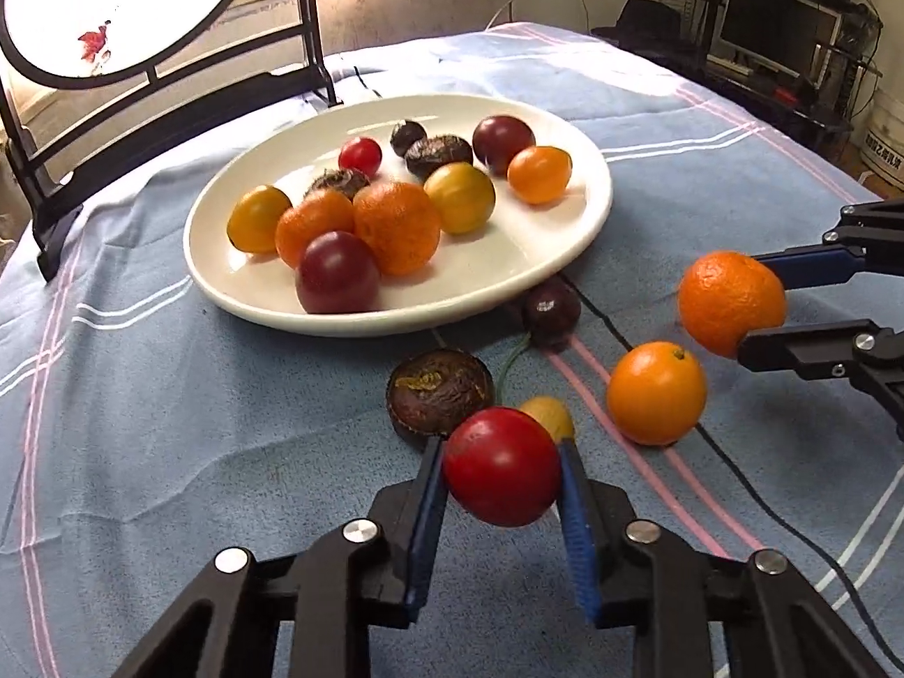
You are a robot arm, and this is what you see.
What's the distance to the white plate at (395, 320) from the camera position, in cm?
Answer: 15.2 cm
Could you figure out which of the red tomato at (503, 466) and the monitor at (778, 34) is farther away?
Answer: The monitor
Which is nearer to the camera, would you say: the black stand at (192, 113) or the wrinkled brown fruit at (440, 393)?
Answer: The wrinkled brown fruit
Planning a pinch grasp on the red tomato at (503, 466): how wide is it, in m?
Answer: 0.031 m
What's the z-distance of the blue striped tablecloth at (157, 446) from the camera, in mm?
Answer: 144 mm
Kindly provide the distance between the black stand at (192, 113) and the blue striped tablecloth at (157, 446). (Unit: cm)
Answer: 35.1 cm
